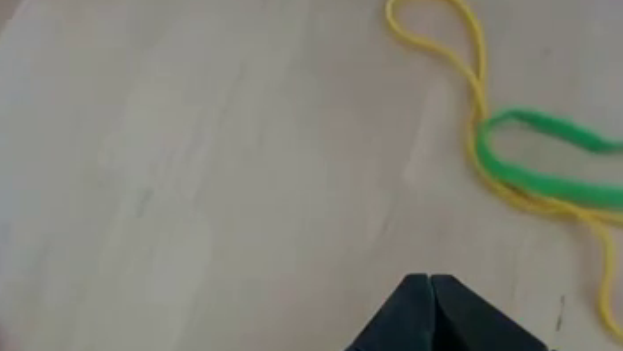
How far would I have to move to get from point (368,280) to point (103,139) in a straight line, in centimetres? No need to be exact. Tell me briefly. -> The vector from point (368,280) to point (103,139) has a length of 9 cm.
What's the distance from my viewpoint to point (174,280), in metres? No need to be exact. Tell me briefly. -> Point (174,280) appears at a camera distance of 0.17 m.
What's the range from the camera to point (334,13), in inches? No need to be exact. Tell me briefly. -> Relative to the camera, point (334,13) sits at a depth of 8 in.
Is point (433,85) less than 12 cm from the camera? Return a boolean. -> false
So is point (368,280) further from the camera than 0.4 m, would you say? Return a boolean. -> false
